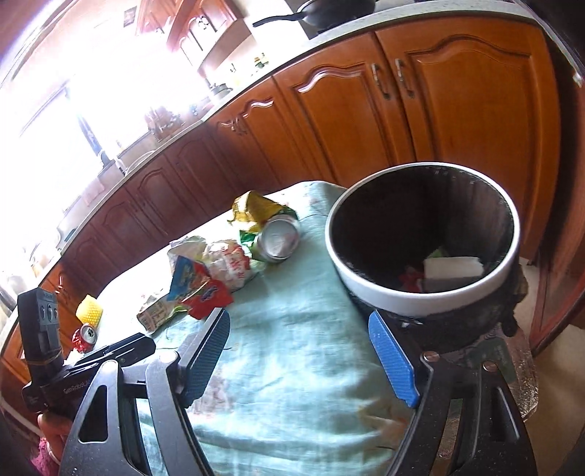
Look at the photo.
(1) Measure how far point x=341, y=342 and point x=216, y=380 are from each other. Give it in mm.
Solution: 122 millimeters.
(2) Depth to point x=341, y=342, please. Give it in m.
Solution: 0.160 meters.
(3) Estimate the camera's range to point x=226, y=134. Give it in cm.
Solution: 119.9 centimeters.
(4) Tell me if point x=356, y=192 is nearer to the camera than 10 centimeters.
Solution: No.
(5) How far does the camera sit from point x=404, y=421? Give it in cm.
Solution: 11.5 centimeters.
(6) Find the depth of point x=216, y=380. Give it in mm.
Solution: 177 millimeters.
